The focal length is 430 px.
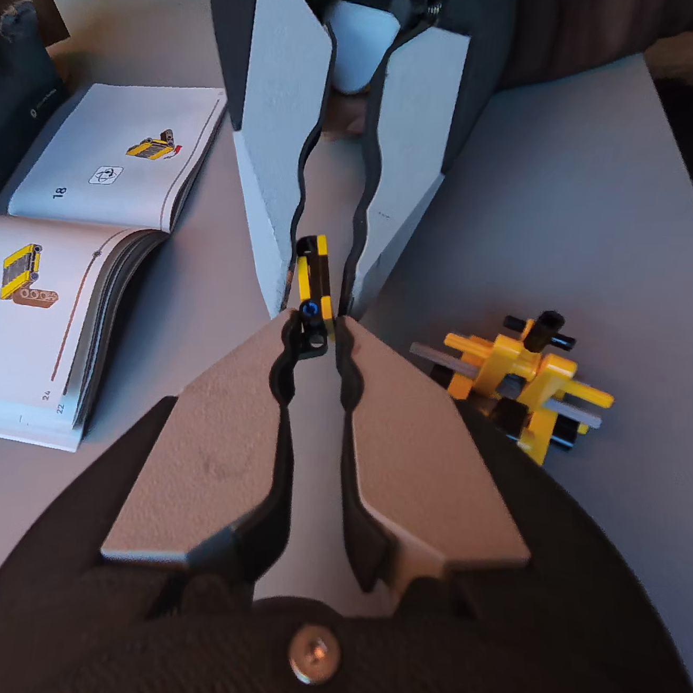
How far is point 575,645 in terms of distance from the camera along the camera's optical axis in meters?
0.06

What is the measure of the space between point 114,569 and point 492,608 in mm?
54

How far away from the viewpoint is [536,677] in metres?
0.05

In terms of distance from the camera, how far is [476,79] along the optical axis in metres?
0.14

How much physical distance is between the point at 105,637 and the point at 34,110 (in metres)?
0.33

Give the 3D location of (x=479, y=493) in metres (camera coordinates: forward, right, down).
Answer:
(0.075, 0.023, 0.026)

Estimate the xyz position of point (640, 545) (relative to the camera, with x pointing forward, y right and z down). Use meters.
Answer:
(0.151, 0.099, 0.069)

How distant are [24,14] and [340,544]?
1.007 ft

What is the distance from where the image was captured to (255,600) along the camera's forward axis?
0.478 feet

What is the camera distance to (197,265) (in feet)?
0.70

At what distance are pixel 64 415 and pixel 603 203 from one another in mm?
265

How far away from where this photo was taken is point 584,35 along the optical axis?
254 millimetres

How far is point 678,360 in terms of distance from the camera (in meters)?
0.18

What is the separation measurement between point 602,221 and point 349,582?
19.8cm

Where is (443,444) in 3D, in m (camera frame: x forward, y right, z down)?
(0.084, 0.018, 0.020)

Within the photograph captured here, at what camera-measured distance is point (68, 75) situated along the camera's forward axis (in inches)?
11.62

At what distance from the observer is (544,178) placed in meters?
0.23
